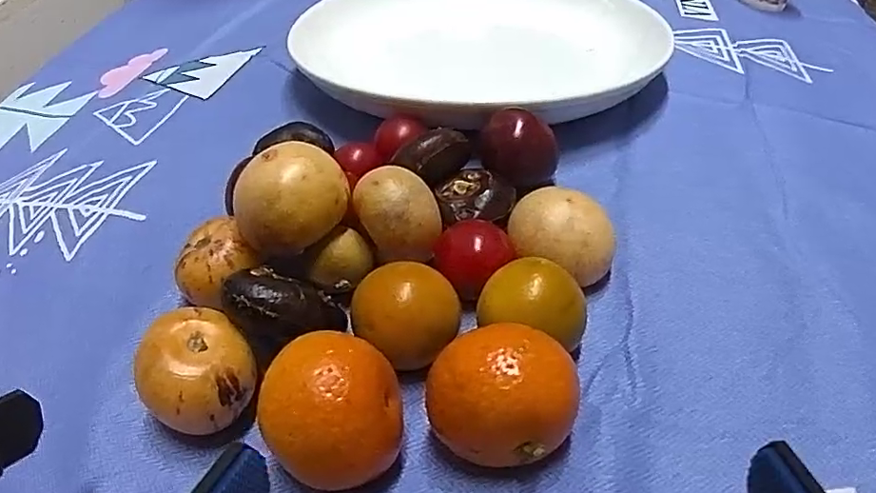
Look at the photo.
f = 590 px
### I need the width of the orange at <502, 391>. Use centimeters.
4.5

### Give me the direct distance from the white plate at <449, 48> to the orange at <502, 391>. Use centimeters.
31.2

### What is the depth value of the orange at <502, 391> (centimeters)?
16.1

